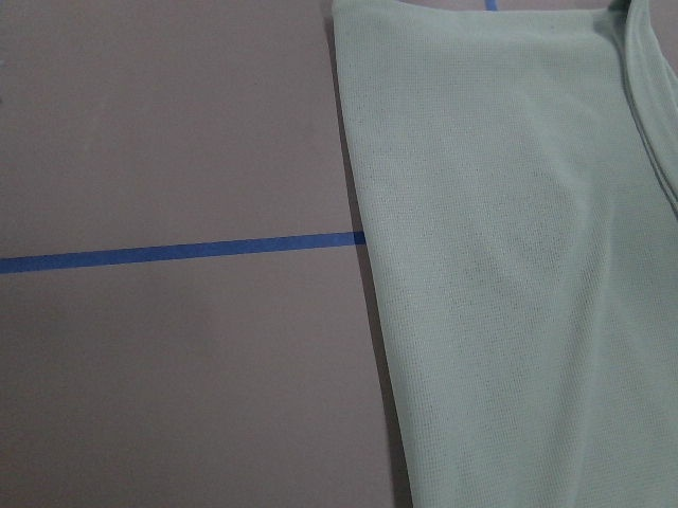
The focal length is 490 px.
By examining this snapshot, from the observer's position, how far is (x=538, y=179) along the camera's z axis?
1.275ft

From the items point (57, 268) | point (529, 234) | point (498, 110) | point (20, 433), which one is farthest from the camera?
point (498, 110)

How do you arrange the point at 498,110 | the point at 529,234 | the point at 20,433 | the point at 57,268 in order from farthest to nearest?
the point at 498,110 → the point at 529,234 → the point at 57,268 → the point at 20,433

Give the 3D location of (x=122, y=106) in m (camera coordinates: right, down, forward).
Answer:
(-0.156, -0.108, 0.353)

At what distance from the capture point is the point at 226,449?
0.308m

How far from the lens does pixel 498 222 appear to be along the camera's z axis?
37.3 centimetres

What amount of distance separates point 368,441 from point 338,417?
25 mm

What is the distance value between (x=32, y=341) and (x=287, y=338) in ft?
0.520

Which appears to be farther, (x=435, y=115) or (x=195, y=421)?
(x=435, y=115)

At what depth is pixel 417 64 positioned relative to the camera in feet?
1.311

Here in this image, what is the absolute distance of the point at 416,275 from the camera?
0.351 meters

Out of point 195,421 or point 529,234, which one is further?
point 529,234

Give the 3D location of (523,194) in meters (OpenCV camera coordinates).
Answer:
(0.143, -0.049, 0.383)

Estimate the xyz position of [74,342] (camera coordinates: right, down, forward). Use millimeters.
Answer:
(-167, 54, 310)

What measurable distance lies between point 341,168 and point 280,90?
3.05 inches

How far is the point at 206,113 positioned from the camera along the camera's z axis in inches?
14.24

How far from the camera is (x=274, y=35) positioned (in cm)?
38.7

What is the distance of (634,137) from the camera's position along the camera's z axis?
16.26 inches

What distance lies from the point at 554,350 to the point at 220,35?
343 millimetres

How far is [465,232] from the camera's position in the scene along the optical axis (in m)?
0.367

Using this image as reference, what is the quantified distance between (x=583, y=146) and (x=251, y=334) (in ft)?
0.997

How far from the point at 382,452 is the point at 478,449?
0.064 meters

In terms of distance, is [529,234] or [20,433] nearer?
[20,433]
